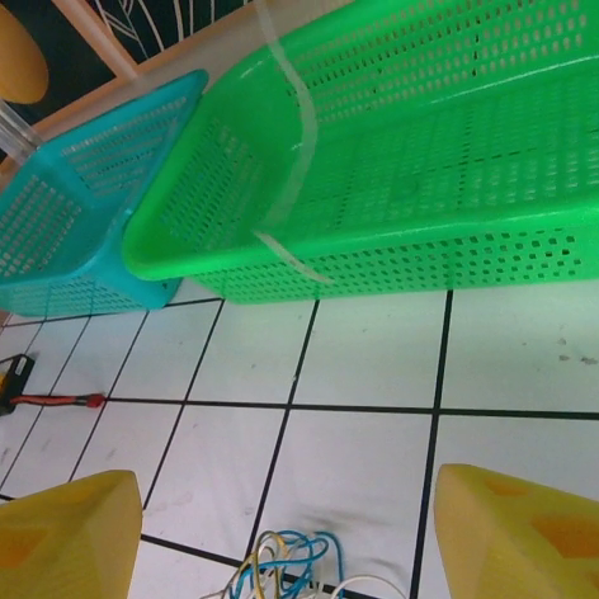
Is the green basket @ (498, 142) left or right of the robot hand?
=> right
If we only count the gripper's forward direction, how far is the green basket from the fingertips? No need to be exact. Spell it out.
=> thirty-one centimetres
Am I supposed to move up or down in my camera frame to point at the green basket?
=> up
